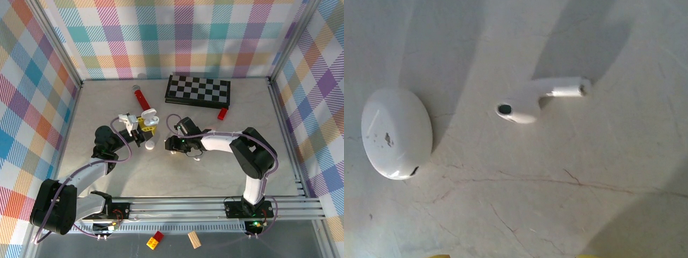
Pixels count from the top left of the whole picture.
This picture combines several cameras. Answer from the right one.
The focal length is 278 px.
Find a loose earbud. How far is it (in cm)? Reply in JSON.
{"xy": [528, 104], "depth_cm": 9.7}
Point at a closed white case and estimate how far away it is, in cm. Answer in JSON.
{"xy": [397, 134], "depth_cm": 13.3}
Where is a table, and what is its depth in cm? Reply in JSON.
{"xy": [518, 206], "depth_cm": 11.8}
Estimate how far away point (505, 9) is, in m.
0.11
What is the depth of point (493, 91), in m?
0.12
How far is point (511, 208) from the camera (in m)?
0.12
